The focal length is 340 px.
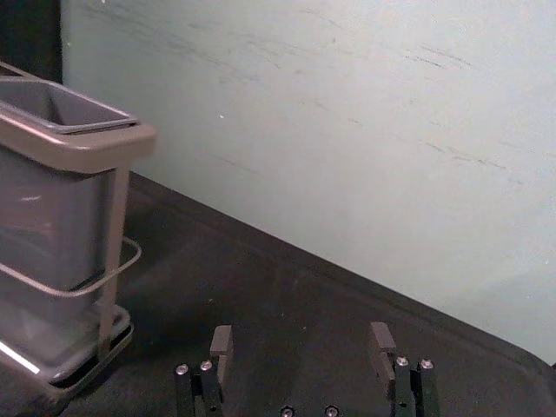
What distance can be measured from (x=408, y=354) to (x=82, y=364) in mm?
281

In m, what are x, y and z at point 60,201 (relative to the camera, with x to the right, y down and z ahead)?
(-0.099, -0.003, 0.155)

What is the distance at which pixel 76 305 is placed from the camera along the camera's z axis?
19.2 cm

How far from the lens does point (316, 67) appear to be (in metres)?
0.639

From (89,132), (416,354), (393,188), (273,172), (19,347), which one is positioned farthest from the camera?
(273,172)

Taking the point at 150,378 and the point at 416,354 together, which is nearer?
the point at 150,378

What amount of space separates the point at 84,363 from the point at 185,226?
8.27 inches

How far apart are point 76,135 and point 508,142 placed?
66.1 cm

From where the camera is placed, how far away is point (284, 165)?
727 mm

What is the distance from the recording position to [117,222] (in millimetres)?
180

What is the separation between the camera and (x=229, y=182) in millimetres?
783

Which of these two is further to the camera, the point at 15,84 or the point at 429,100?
the point at 429,100

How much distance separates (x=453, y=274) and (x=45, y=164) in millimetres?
739

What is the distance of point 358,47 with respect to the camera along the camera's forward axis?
0.606 m

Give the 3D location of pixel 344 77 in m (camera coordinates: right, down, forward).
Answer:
(0.124, -0.243, 0.631)

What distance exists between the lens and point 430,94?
0.597 meters

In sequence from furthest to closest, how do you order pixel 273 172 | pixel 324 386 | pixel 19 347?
pixel 273 172 → pixel 324 386 → pixel 19 347

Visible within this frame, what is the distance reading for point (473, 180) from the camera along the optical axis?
623mm

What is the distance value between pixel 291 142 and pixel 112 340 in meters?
0.542

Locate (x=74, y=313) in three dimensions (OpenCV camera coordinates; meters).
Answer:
(-0.117, 0.060, 0.195)

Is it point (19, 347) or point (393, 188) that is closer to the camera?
point (19, 347)

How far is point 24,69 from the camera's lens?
0.752m

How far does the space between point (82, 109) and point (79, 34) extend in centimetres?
75.2
